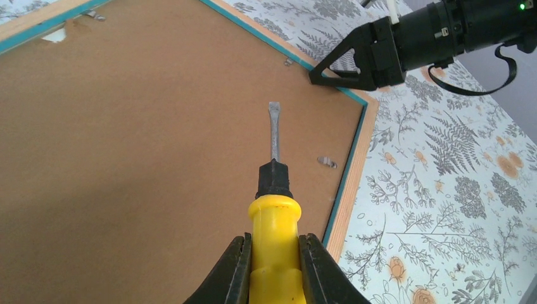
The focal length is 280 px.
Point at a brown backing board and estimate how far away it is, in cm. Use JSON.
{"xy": [135, 126], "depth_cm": 22.8}
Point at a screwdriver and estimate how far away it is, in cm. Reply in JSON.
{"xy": [275, 211], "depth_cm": 9.1}
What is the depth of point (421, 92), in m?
0.453
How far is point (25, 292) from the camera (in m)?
0.158
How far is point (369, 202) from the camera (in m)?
0.294
